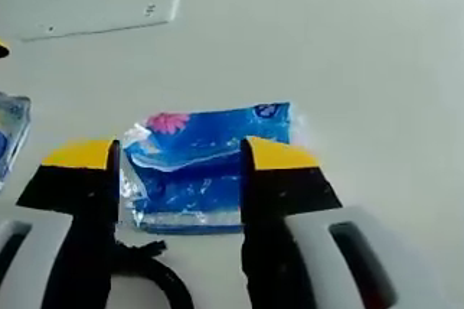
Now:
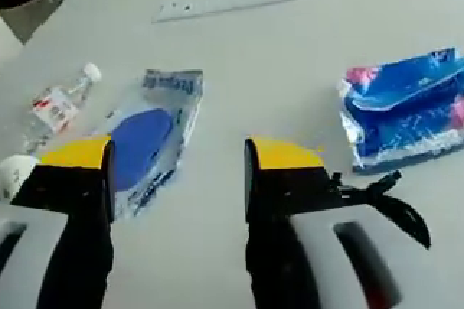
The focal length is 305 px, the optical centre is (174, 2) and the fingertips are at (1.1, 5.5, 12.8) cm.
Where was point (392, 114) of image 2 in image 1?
[182, 176]
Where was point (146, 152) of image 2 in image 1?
out of view
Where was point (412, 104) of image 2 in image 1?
[207, 168]
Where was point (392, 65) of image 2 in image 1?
[205, 115]
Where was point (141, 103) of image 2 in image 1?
out of view
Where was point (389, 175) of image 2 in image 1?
[155, 243]
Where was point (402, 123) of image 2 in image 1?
[190, 187]
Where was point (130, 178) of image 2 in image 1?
out of view
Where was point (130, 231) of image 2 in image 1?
out of view
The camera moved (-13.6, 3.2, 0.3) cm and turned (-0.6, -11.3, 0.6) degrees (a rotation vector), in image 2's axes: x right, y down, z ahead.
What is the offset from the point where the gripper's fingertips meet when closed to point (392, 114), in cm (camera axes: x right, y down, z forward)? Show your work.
Match in image 1: (182, 176)
Lens distortion: too large to triangulate
Depth ≈ 19.2 cm
Right of the camera ≈ 18.1 cm
Down from the camera ≈ 9.3 cm
From the fingertips = (right, down, depth) − fingertips = (18.1, 9.3, 19.2) − (1.1, 5.5, 12.8) = (17.0, 3.8, 6.4) cm
Is that point where the fingertips would close? no
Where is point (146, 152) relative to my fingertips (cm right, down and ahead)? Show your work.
Match in image 1: out of view, so can't triangulate
Depth ≈ 29.7 cm
Right of the camera ≈ -3.0 cm
Down from the camera ≈ 15.9 cm
From the fingertips = (right, down, depth) − fingertips = (-3.0, 15.9, 29.7) − (1.1, 5.5, 12.8) = (-4.1, 10.4, 16.9) cm
Is that point where the fingertips would close? no
